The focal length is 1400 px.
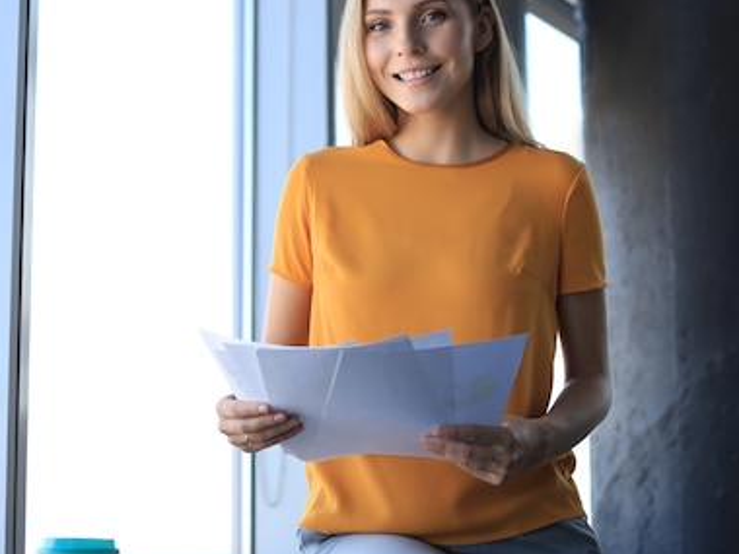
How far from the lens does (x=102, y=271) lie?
2812 mm

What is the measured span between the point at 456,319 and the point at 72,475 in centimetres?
107

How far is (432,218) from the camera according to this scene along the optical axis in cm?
199

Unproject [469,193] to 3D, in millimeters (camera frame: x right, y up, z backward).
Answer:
(142, 119, -2009)

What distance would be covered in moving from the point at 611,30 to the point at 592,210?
2.22 meters

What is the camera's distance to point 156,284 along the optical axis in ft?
9.89

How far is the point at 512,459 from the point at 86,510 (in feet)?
4.02

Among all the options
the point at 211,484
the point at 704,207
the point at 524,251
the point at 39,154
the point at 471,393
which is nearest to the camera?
the point at 471,393

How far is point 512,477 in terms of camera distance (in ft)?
6.08

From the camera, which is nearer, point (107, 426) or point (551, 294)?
point (551, 294)

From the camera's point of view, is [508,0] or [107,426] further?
[508,0]

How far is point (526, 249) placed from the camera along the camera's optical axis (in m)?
1.98

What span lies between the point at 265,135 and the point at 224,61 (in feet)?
0.70

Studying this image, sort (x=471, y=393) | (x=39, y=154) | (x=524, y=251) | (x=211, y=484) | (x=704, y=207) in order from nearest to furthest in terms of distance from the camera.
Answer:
1. (x=471, y=393)
2. (x=524, y=251)
3. (x=39, y=154)
4. (x=211, y=484)
5. (x=704, y=207)

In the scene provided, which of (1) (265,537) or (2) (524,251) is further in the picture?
(1) (265,537)

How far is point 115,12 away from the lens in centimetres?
294

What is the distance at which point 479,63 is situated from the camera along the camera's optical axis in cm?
217

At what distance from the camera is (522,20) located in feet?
14.9

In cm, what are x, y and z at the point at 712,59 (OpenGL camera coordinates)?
(97, 61, -400)

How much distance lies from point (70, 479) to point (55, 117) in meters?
0.70

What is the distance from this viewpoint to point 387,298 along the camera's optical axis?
1.95 m

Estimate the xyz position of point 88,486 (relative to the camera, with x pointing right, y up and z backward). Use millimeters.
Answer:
(-551, -412, -2729)

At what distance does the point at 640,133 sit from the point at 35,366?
6.88ft
